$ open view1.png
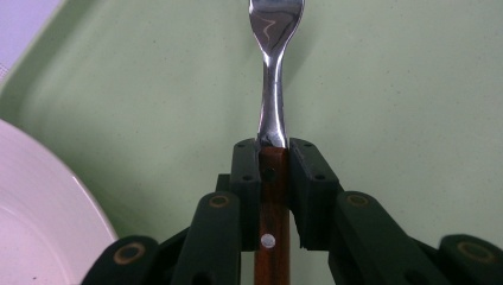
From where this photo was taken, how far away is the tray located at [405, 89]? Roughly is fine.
Its depth is about 0.14 m.
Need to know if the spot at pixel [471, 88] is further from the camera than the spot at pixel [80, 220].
yes
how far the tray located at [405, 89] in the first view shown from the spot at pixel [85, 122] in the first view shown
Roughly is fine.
About 0.18 m.
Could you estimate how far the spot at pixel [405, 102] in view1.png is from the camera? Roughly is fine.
Estimated at 0.14 m.
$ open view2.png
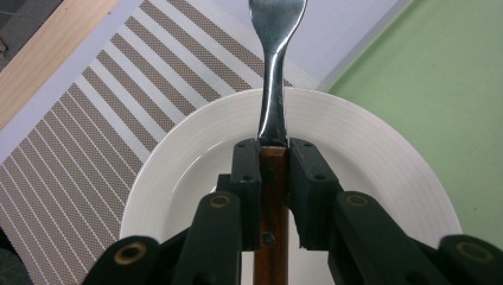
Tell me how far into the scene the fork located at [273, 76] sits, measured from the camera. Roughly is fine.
About 0.10 m from the camera.
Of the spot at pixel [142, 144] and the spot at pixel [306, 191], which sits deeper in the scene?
The spot at pixel [142, 144] is deeper.
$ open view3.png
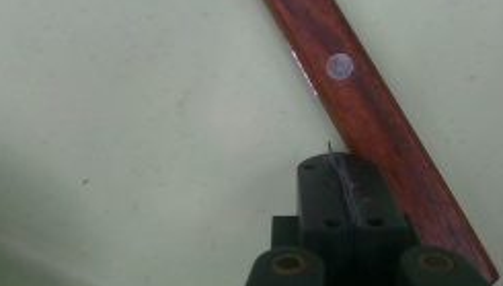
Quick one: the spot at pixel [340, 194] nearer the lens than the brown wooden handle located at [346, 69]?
yes
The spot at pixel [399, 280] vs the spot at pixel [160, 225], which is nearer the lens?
Should be the spot at pixel [399, 280].
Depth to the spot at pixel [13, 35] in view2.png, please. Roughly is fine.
About 1.32 m.
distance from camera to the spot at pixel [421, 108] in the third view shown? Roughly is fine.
Close to 0.11 m.
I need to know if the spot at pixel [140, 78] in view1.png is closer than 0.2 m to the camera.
yes
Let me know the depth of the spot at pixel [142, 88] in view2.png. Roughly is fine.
About 0.25 m.
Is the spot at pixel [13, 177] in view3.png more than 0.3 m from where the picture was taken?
no
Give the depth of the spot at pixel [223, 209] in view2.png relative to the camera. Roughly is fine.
It's about 0.07 m away.
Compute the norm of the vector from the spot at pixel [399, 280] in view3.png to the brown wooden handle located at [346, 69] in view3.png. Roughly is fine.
~0.06 m
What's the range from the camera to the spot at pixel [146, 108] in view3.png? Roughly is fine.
0.12 m or so.
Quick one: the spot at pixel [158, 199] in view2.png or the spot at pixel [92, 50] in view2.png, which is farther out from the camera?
The spot at pixel [92, 50] in view2.png.
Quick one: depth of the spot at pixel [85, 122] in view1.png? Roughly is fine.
Its depth is about 0.14 m.
